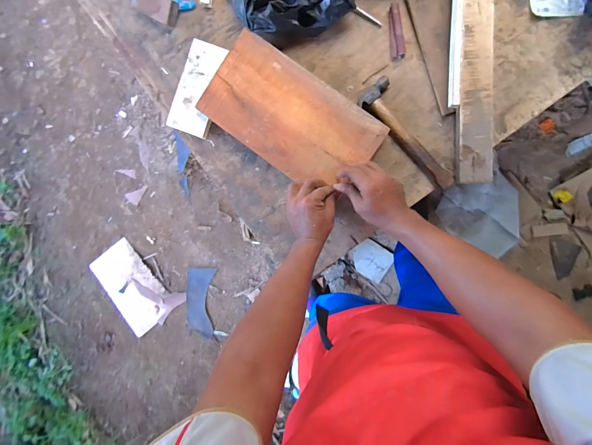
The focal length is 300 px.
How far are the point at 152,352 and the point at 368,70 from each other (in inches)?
63.90

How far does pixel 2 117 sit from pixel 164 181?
1.024 m

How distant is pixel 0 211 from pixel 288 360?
2.084 meters

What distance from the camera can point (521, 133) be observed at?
50.42 inches

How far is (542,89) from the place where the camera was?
570 mm

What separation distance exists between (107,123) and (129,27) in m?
1.171

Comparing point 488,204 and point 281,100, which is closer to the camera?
point 281,100

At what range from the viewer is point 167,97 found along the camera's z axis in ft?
2.180

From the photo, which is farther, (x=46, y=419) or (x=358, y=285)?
(x=46, y=419)

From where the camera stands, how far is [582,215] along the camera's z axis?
1.247 metres

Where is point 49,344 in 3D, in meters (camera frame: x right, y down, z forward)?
(-1.306, 0.647, 1.608)

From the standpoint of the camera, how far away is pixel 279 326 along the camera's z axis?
16.44 inches

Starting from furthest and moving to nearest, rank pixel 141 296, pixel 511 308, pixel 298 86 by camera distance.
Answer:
1. pixel 141 296
2. pixel 298 86
3. pixel 511 308

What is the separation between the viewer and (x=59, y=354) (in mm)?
1585

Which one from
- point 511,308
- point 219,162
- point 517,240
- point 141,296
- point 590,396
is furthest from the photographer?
point 141,296

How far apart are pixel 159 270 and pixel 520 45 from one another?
64.16 inches

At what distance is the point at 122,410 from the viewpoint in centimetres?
156.7

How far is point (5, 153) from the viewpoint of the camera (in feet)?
5.475

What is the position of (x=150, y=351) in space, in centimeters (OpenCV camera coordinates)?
(-74.7, 66.5, 154.6)

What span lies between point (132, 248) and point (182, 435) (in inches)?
58.39

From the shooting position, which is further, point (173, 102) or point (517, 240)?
point (517, 240)

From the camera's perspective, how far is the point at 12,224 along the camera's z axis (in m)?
1.666

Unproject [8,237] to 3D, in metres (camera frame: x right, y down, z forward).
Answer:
(-1.555, 0.083, 1.643)
